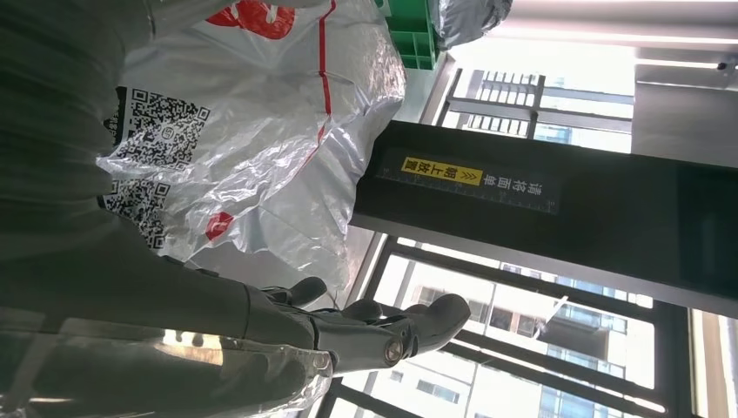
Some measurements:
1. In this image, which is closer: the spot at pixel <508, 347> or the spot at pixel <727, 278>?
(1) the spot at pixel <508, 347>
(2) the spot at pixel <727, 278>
2
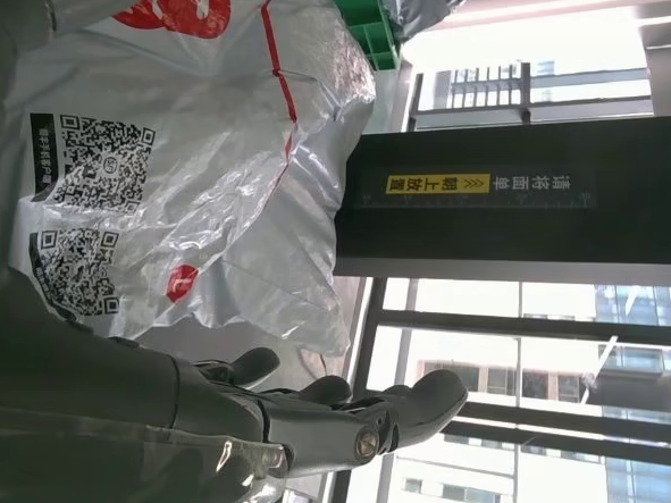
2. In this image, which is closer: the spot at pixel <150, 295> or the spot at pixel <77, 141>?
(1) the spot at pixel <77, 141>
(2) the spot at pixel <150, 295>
1
